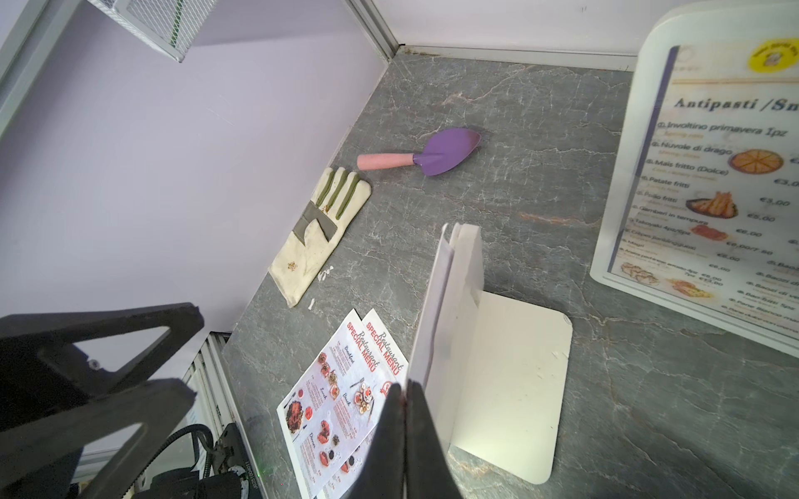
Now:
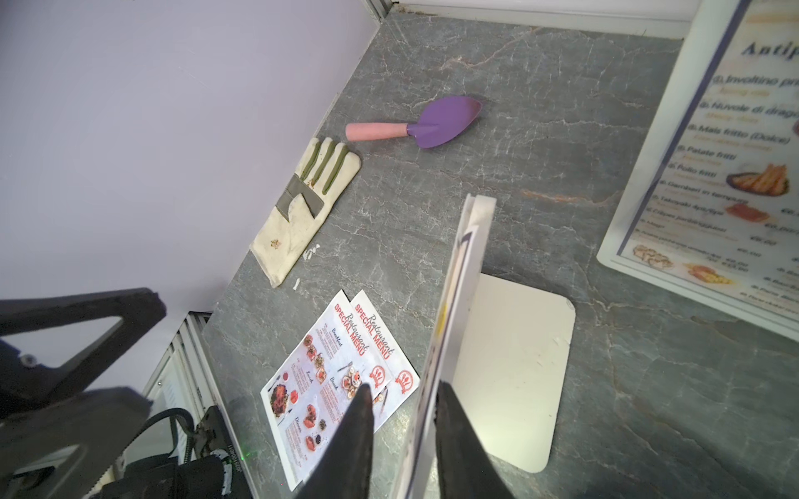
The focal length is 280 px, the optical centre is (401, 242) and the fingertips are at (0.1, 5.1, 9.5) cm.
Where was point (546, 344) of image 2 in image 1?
[545, 357]
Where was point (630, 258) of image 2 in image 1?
[619, 275]
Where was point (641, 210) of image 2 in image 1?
[622, 231]
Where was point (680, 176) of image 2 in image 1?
[648, 201]
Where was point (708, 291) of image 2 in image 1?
[693, 305]
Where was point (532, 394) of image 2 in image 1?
[534, 407]
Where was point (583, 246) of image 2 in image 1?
[578, 264]
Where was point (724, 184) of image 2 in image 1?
[685, 208]
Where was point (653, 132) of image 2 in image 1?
[618, 165]
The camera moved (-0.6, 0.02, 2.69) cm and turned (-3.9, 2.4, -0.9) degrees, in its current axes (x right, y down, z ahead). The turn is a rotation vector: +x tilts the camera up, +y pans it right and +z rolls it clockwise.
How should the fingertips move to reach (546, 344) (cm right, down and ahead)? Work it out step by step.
Match in image 1: (545, 357)
Lens distortion: small
With the camera's turn undone = (545, 357) rotated by (3.9, -2.4, 0.9) degrees = (526, 335)
Shift in x = 526 - 546 = -20 px
Pixels from centre = 526 - 401 = 125 px
Depth = (focal length * move right - pixels from centre * move ahead) / shift = (280 * (-0.6) - 125 * 2.69) / (-20) = (-168 - 336.25) / (-20) = -504.25 / (-20) = 25.2 cm
Right of the camera ≈ 13.0 cm
Down from the camera ≈ 8.5 cm
Offset = (right, down, depth) - fingertips = (13.0, 8.5, 25.2) - (0.1, 5.1, 9.5) = (12.9, 3.4, 15.7) cm
Between the fingers? no
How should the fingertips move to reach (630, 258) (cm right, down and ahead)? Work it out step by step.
Match in image 1: (619, 275)
Lens distortion: small
With the camera's turn undone = (619, 275) rotated by (3.9, -2.4, 0.9) degrees = (599, 258)
Shift in x = 599 - 630 = -31 px
Pixels from centre = 599 - 401 = 198 px
Depth = (focal length * move right - pixels from centre * move ahead) / shift = (280 * (-0.6) - 198 * 2.69) / (-31) = (-168 - 532.62) / (-31) = -700.62 / (-31) = 22.6 cm
Right of the camera = (x - centre x) * depth / focal length = (630 - 401) * 22.6 / 280 = 18.5 cm
Down from the camera = (y - centre y) * depth / focal length = (258 - 242) * 22.6 / 280 = 1.3 cm
Offset = (right, down, depth) - fingertips = (18.5, 1.3, 22.6) - (0.1, 5.1, 9.5) = (18.4, -3.8, 13.1) cm
Between the fingers? no
